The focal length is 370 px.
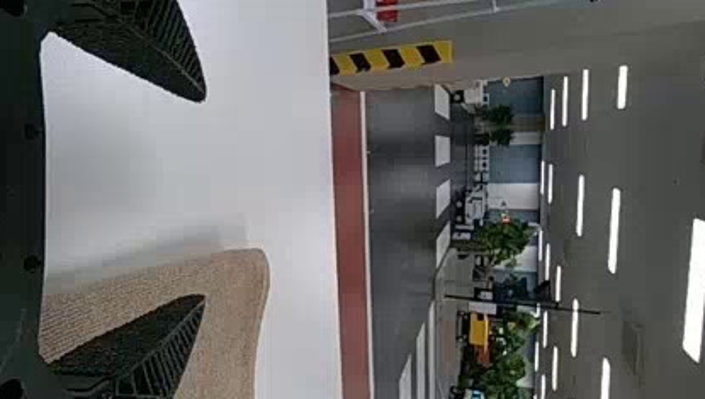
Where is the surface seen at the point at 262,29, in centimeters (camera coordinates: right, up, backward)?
(-8.9, 16.8, -36.1)

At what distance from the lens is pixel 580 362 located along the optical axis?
7.225 metres

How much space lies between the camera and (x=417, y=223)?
202.57 inches

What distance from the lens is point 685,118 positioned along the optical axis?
11.572ft

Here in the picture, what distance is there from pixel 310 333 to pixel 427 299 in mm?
5674

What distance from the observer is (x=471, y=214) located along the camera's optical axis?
9.543 metres

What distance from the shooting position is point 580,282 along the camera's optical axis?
7.536 meters

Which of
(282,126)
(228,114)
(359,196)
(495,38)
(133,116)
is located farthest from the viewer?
(359,196)

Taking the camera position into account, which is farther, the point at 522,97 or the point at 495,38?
the point at 522,97

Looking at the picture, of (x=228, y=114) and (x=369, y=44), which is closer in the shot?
(x=228, y=114)

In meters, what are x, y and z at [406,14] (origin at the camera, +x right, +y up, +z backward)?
(0.276, 0.941, -1.852)

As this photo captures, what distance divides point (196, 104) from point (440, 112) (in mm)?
7222

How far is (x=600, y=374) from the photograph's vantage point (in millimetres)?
6041

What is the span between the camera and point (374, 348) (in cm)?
350.5

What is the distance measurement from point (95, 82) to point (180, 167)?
7.9cm

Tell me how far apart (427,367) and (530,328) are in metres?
6.888

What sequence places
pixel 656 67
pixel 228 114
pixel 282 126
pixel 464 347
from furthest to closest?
pixel 464 347 → pixel 656 67 → pixel 282 126 → pixel 228 114

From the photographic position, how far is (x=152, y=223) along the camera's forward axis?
0.255 m

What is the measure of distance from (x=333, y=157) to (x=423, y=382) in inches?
172.07

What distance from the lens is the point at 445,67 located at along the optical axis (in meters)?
2.072

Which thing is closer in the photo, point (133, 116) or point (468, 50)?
point (133, 116)

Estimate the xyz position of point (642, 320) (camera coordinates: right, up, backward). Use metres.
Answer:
(3.559, -1.480, -4.462)

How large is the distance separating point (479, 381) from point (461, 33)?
378.33 inches
